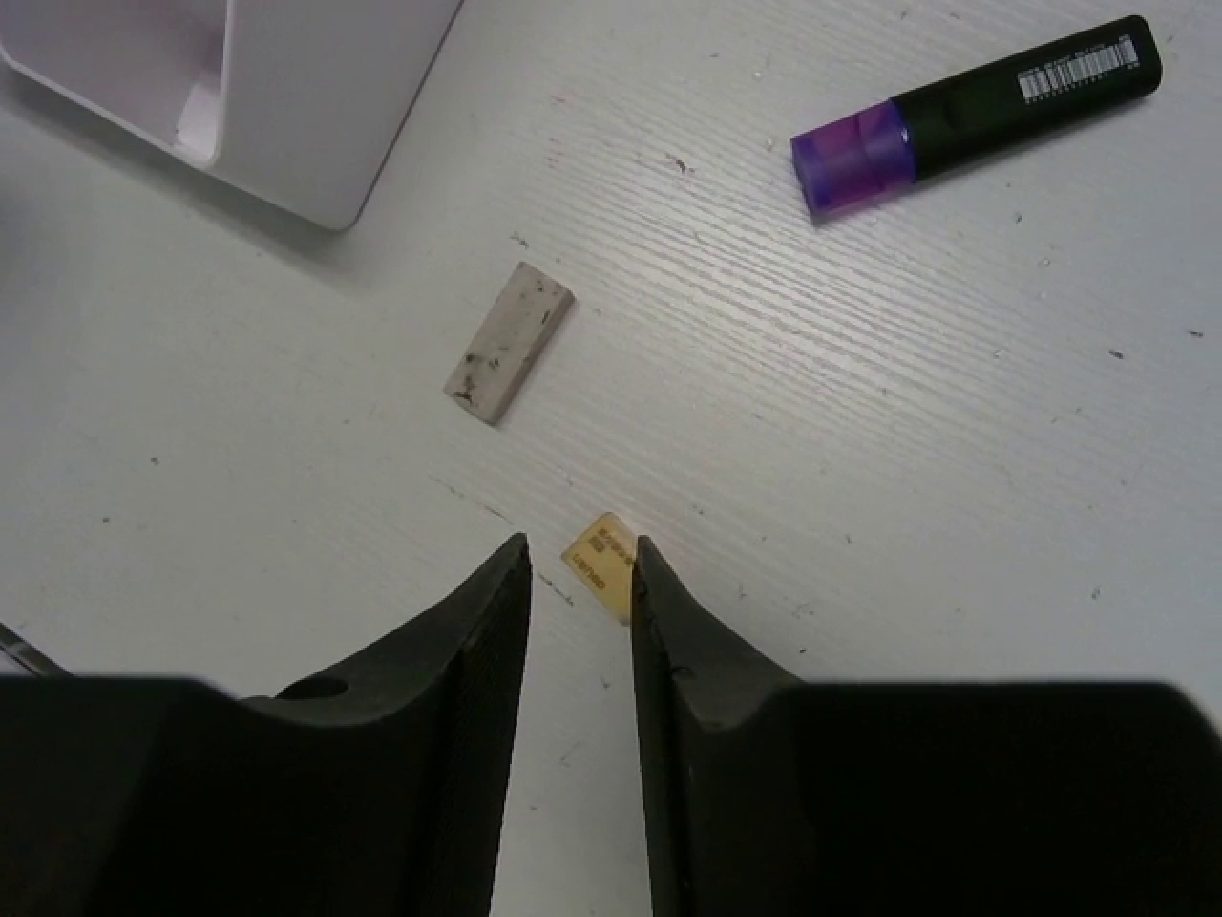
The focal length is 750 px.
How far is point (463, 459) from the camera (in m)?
0.276
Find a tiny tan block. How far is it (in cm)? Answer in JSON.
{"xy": [520, 325], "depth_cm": 25.9}
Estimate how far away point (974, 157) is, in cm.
22.9
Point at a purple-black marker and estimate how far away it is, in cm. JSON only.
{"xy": [986, 109], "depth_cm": 22.3}
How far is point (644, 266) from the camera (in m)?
0.260
